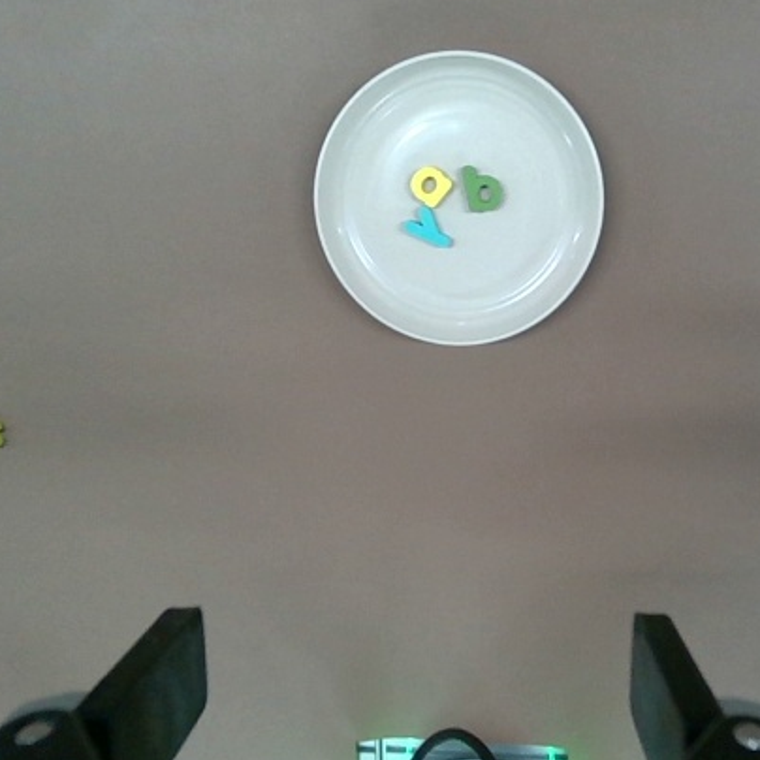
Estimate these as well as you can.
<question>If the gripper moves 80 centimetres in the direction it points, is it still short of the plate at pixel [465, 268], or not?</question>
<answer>No</answer>
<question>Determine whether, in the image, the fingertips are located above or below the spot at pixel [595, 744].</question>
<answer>Above</answer>
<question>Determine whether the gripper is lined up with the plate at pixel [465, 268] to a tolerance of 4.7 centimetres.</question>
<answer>No</answer>
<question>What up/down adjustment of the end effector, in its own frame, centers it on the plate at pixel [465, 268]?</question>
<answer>8.6 centimetres up</answer>
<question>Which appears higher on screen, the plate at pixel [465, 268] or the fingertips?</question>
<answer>The plate at pixel [465, 268]</answer>
